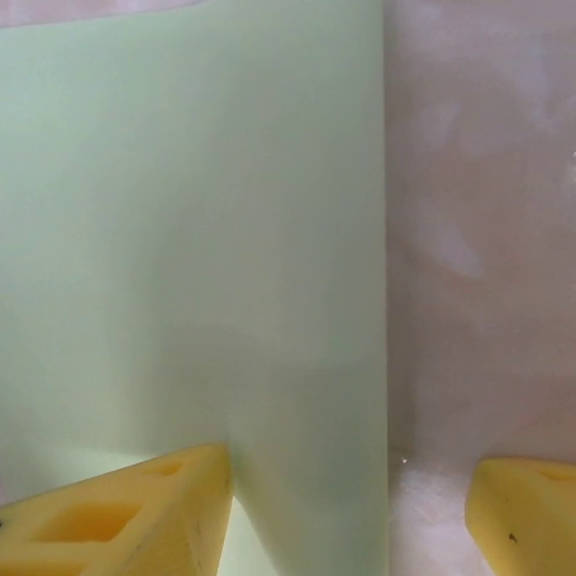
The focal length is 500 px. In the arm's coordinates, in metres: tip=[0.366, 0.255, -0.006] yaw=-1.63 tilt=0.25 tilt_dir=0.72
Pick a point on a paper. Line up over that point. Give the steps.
Paper: at (172, 250)
Spot straight below the gripper: (364, 467)
Gap right in the picture ≈ -0.027 m
Gap up in the picture ≈ 0.044 m
Picture right, in the arm's axes = (cos(yaw), sin(yaw)) = (cos(-1.63), sin(-1.63)) = (-0.059, -0.998)
Picture up, in the arm's axes = (-sin(yaw), cos(yaw)) = (0.998, -0.059)
Move = gap right × picture right + gap up × picture up = -0.027 × (-0.059, -0.998) + 0.044 × (0.998, -0.059) = (0.046, 0.024) m
Target = tip + move = (0.366, 0.255) + (0.046, 0.024) = (0.412, 0.279) m
Distance to move = √(0.046² + 0.024²) = 0.052 m
Lined up before moving (within 0.02 m)? 0.052 ≥ 0.02, so no
